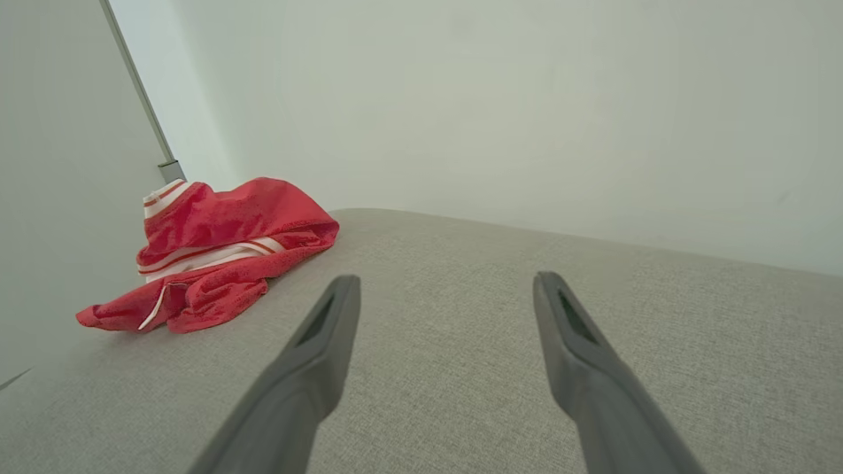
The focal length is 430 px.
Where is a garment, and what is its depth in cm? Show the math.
Location: (222, 234)
Opposite edges: (96, 327), (290, 183)
Size in pixels = √((290 − 96)² + (327 − 183)²) = 242 px
Actual size ≈ 22.0 cm
Depth = focal length × actual size ÷ size in pixels = 430 × 22.0 ÷ 242 = 39.1 cm
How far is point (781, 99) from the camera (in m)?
0.426
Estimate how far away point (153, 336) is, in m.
0.384
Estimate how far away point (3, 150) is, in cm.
76.5
